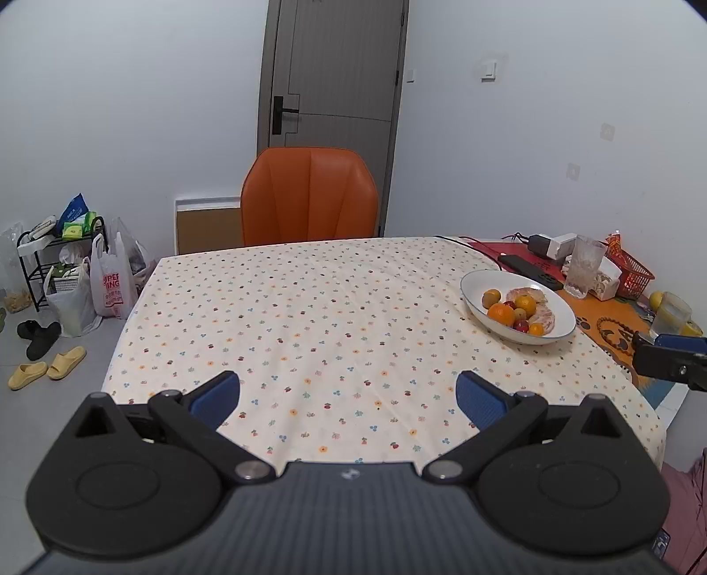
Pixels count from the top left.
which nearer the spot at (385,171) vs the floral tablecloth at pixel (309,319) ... the floral tablecloth at pixel (309,319)
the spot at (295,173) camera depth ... 110.7 cm
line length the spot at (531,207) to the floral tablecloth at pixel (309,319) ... 105.5 cm
